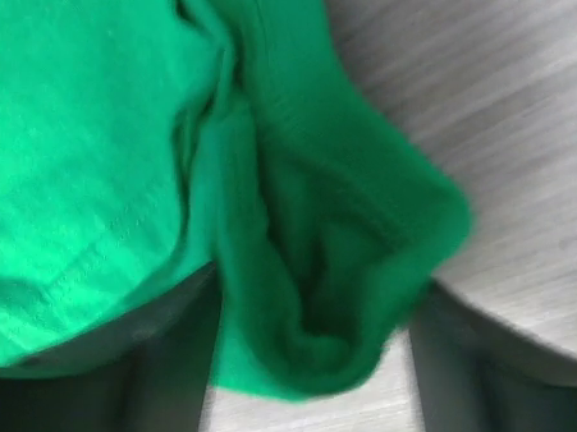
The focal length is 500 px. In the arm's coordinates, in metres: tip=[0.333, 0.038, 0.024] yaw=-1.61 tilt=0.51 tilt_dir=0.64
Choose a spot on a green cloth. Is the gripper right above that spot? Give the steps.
Green cloth: pixel (137, 111)
Spot straight below the gripper: (311, 274)
Error right in the image ≈ -0.054 m
Error up in the image ≈ 0.044 m
Image right, in the arm's axes = (cos(yaw), sin(yaw)) = (cos(-1.61), sin(-1.61)) = (-0.039, -0.999)
Image up, in the arm's axes = (-sin(yaw), cos(yaw)) = (0.999, -0.039)
Move = error right × image right + error up × image up = -0.054 × (-0.039, -0.999) + 0.044 × (0.999, -0.039) = (0.046, 0.052) m
Target = tip + move = (0.333, 0.038) + (0.046, 0.052) = (0.379, 0.090) m
Distance to move = √(0.046² + 0.052²) = 0.069 m
Lined up (within 0.02 m)? 0.069 ≥ 0.02, so no
